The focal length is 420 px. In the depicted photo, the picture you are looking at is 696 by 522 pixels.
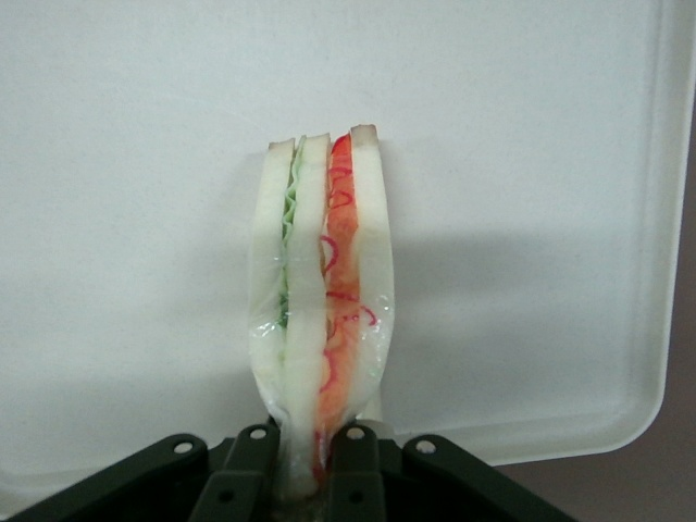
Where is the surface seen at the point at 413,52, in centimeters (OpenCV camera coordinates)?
(2.8, -9.5, 18.6)

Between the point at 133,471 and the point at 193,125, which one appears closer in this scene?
the point at 133,471

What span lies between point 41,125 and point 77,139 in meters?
0.015

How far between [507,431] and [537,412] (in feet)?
0.064

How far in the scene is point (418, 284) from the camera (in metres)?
0.211

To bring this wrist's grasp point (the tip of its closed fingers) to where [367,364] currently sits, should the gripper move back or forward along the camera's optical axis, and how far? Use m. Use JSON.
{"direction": "back", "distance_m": 0.036}

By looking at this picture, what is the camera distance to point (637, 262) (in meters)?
0.216

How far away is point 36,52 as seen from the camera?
17.8 cm

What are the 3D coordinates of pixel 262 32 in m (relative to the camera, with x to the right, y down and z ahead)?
(-0.038, -0.101, 0.181)

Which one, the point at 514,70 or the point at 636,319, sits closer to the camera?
the point at 514,70

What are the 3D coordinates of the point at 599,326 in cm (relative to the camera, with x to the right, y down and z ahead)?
(13.2, 3.2, 22.3)

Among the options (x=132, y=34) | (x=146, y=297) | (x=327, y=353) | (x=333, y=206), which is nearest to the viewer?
(x=327, y=353)

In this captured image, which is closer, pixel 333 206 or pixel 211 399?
pixel 333 206

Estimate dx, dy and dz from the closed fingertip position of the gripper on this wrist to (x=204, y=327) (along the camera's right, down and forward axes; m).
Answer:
(-0.060, -0.022, 0.046)

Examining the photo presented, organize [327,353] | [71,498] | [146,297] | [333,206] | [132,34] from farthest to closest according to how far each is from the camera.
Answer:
[146,297] → [132,34] → [333,206] → [327,353] → [71,498]

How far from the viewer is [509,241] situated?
0.685 feet

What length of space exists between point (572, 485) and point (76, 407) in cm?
27.8

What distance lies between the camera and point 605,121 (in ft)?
0.651

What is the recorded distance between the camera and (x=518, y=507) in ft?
0.290

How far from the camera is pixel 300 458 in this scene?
0.381 feet

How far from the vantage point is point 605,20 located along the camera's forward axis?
0.619 feet

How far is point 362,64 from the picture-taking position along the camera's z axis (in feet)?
0.610

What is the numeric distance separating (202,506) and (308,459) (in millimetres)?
37

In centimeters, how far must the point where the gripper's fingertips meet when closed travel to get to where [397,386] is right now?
7.1

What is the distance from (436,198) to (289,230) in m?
0.084

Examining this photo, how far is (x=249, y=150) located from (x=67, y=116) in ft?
0.261

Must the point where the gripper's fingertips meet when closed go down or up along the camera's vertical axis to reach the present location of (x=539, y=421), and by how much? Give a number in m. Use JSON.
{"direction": "down", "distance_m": 0.034}
